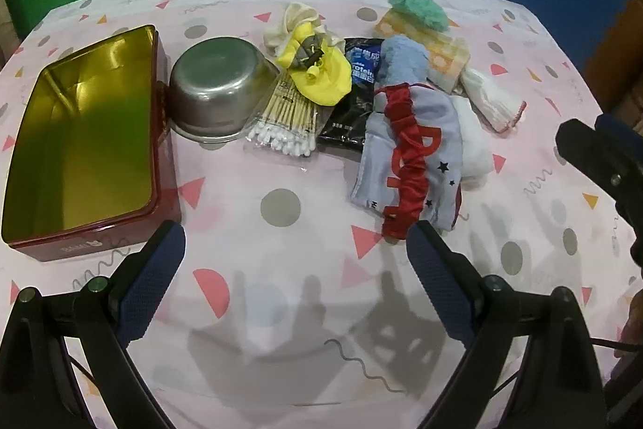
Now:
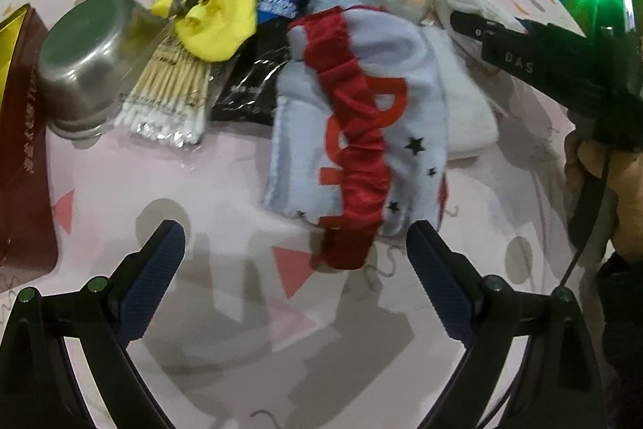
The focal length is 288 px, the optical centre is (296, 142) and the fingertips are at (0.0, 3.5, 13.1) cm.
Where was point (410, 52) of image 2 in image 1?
[444, 113]
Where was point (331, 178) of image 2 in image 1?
[393, 184]
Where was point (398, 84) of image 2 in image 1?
[436, 131]
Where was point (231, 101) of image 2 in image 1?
[331, 133]
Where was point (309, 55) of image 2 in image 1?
[388, 110]
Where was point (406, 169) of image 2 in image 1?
[437, 180]
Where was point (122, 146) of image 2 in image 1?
[247, 151]
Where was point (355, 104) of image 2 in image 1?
[411, 141]
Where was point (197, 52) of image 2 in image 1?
[311, 97]
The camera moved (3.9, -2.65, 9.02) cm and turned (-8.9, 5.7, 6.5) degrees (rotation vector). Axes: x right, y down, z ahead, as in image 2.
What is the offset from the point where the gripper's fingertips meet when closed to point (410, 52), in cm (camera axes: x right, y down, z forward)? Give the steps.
Match in image 1: (444, 113)
Lens distortion: too large to triangulate
Depth ≈ 12.0 cm
Right of the camera ≈ 5.2 cm
Down from the camera ≈ -4.2 cm
Offset = (right, down, depth) − fingertips = (5.2, -4.2, 12.0) − (0.0, 3.5, 13.1) = (5.2, -7.7, -1.1) cm
Between the fingers? no
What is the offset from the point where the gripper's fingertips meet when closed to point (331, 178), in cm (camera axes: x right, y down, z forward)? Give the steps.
Match in image 1: (393, 184)
Lens distortion: small
With the camera's turn undone = (393, 184) rotated by (8.9, -5.7, -6.5) degrees = (363, 129)
Shift in y = 129 − 178 = -49 px
Pixels from centre = 129 − 142 = -13 px
Depth = (focal length × move down − pixels from centre × move ahead) ÷ shift = (288 × (-2.65) − (-13) × 9.02) ÷ (-49) = (-763.2 − (-117.26)) ÷ (-49) = -645.94 ÷ (-49) = 13.2 cm
Right of the camera = (x − centre x) × depth ÷ focal length = (331 − 296) × 13.2 ÷ 288 = 1.6 cm
Down from the camera = (y − centre y) × depth ÷ focal length = (178 − 142) × 13.2 ÷ 288 = 1.6 cm
Offset = (right, down, depth) − fingertips = (1.6, 1.6, 13.2) − (0.0, 3.5, 13.1) = (1.6, -1.9, 0.1) cm
Between the fingers? maybe
